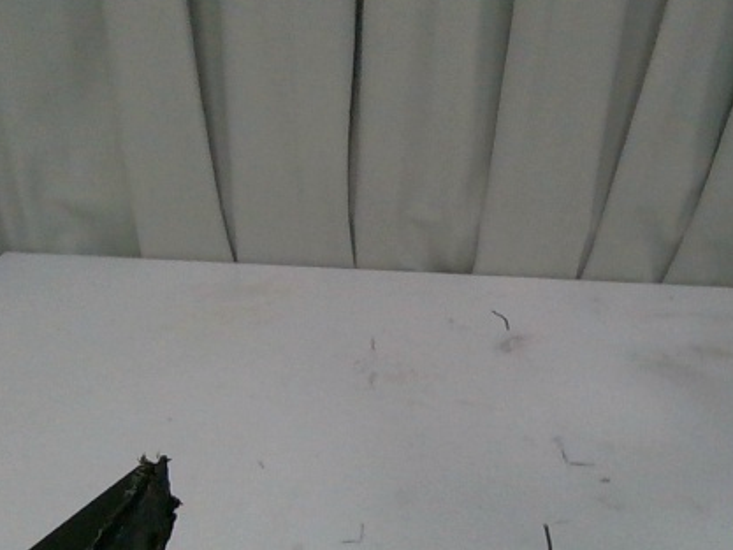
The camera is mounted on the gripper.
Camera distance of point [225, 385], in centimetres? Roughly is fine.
About 53 centimetres.
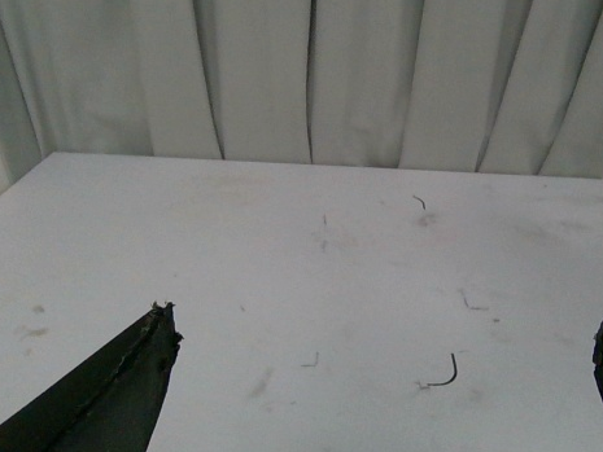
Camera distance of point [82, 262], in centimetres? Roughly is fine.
About 53 centimetres.
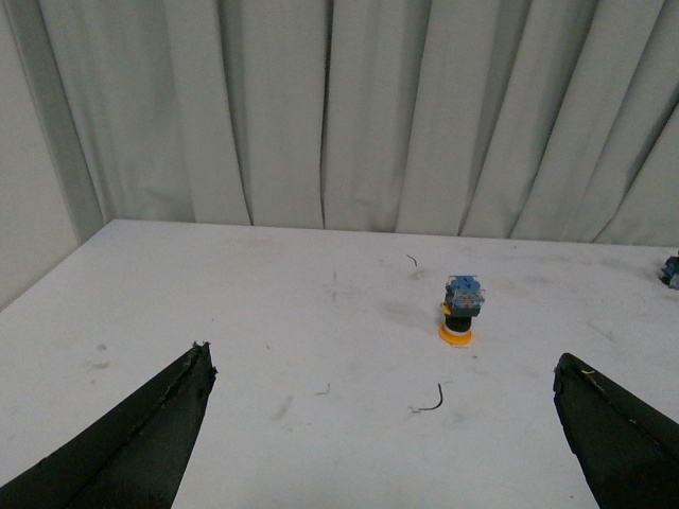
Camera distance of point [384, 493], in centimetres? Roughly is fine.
About 32 centimetres.
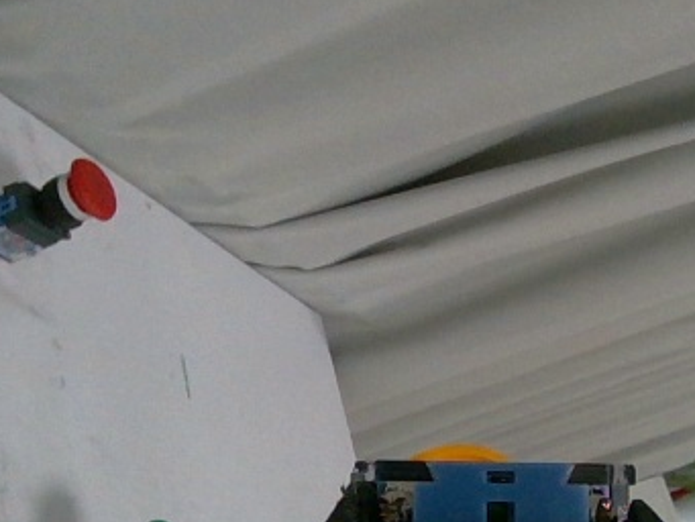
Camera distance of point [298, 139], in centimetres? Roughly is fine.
About 62 centimetres.
